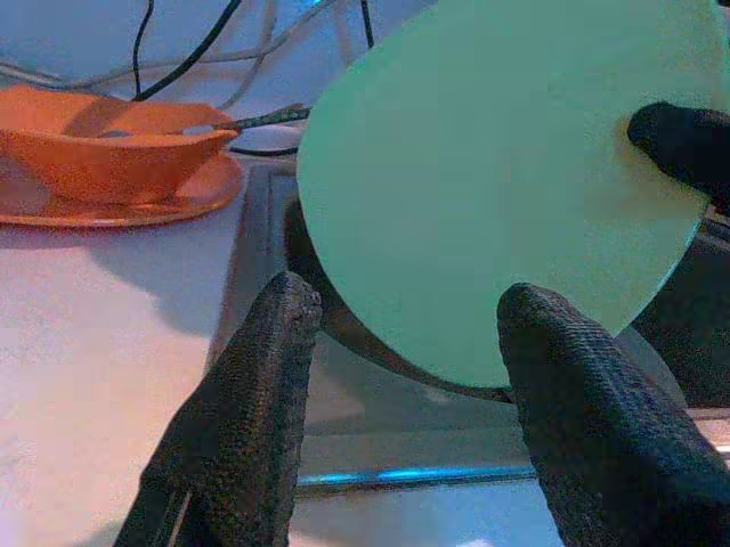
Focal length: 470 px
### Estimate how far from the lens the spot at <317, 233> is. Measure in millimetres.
259mm

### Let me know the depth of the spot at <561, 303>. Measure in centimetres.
9cm

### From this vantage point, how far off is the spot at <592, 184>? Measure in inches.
7in

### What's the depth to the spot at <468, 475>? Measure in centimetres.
15cm

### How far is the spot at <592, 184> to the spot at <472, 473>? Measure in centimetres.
12cm

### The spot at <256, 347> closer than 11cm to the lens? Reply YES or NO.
YES

